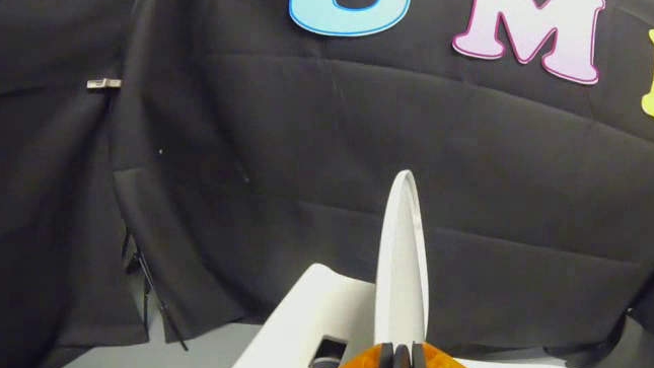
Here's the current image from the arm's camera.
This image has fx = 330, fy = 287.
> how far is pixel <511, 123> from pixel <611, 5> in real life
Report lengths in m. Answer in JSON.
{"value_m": 0.501}
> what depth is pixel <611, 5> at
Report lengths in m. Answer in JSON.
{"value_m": 0.479}
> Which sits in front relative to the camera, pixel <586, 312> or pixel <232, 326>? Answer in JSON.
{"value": "pixel <586, 312>"}
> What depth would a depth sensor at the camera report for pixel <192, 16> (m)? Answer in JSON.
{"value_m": 0.752}
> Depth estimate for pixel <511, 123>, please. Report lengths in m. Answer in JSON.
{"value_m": 0.645}
